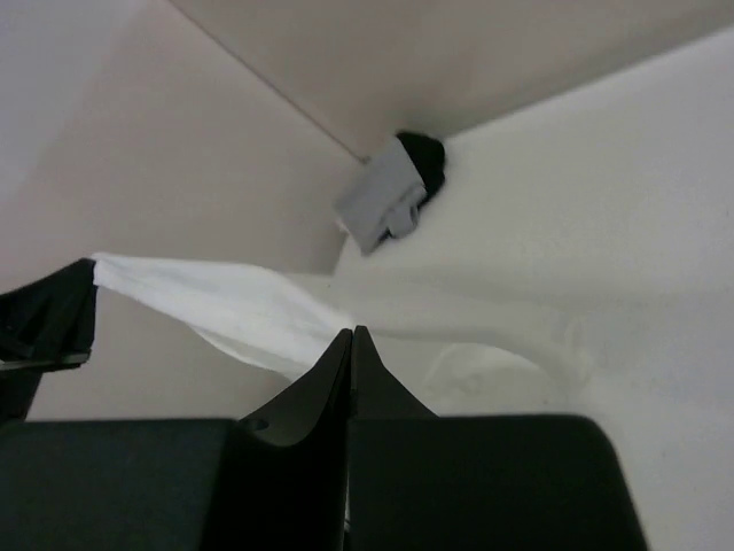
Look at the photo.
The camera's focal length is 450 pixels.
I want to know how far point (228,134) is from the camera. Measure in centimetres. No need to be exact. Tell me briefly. In camera coordinates, point (228,134) has a depth of 91cm.
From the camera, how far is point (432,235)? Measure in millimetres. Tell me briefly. The depth of point (432,235) is 823mm.
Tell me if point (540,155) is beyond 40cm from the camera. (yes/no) yes
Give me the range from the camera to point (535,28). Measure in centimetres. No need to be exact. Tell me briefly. Point (535,28) appears at a camera distance of 65cm.
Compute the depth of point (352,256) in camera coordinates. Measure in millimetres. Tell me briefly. Measured from the camera, point (352,256) is 1000mm away.
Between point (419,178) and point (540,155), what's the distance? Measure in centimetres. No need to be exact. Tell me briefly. The distance of point (419,178) from point (540,155) is about 22cm.
